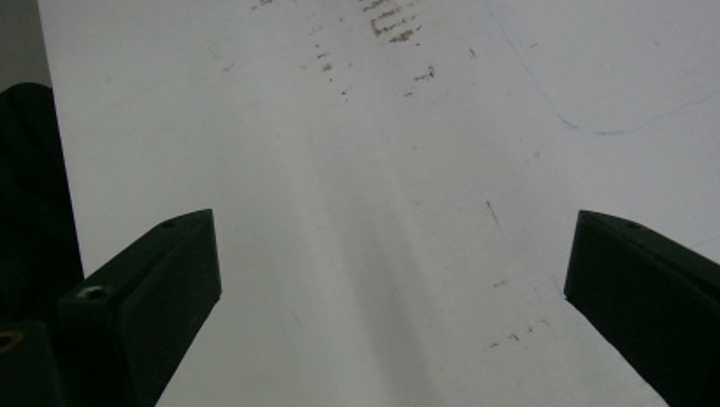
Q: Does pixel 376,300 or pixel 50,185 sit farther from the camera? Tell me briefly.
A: That would be pixel 50,185.
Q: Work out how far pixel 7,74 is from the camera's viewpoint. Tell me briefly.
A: 1103 millimetres or so.
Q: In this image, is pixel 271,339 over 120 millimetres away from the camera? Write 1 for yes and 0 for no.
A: 1
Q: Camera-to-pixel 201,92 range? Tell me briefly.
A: The camera is 255 millimetres from pixel 201,92.
